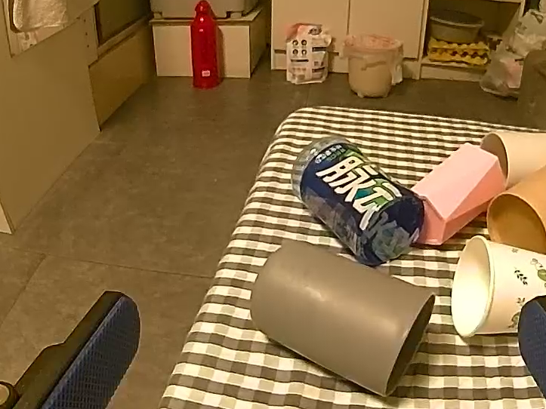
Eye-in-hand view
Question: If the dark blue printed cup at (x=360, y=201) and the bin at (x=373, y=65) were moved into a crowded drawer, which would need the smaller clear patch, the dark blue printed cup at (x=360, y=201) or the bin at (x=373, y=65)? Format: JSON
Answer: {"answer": "the dark blue printed cup"}

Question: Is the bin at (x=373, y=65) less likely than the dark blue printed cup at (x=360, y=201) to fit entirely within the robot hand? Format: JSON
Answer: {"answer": "yes"}

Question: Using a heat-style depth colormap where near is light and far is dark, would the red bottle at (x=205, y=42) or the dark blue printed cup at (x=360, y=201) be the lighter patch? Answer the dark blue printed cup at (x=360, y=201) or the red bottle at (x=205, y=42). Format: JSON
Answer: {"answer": "the dark blue printed cup"}

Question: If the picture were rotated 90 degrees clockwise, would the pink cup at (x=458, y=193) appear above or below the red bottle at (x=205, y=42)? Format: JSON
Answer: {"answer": "below"}

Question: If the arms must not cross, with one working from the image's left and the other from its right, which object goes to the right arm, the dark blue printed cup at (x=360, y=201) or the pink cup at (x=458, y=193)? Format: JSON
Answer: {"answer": "the pink cup"}

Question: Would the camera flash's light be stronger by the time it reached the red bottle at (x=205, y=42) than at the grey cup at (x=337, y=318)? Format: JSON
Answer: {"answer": "no"}

